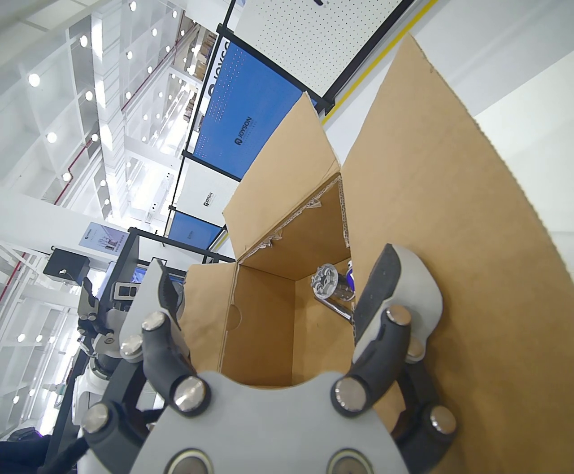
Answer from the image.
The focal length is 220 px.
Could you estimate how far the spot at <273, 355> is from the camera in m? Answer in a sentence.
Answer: The spot at <273, 355> has a depth from the camera of 0.41 m.
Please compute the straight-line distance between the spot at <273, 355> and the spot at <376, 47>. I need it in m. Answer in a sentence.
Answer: Between the spot at <273, 355> and the spot at <376, 47>, the distance is 2.22 m.
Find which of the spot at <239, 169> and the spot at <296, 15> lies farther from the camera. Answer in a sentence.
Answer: From the camera's viewpoint, the farther of the spot at <239, 169> and the spot at <296, 15> is the spot at <239, 169>.
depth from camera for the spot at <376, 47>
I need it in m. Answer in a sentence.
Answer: The distance from the camera to the spot at <376, 47> is 1.54 m.
